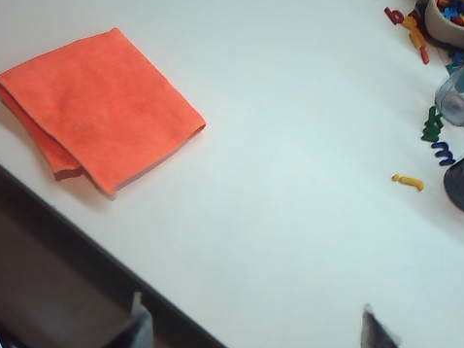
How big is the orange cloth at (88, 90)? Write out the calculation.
True size ~ 16.1 cm
Edge pixels: (58, 48), (145, 169)
Apparent size = sqrt((145 - 58)**2 + (169 - 48)**2) = 149 px
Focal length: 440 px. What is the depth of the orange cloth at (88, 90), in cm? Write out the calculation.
Distance = focal length * true size / apparent size = 440 * 16.1 / 149 = 47.5 cm
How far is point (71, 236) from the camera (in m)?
0.413
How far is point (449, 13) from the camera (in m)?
0.689
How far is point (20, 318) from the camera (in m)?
0.371
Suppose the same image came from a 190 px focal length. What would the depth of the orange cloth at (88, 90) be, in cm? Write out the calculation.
Distance = focal length * true size / apparent size = 190 * 16.1 / 149 = 20.5 cm
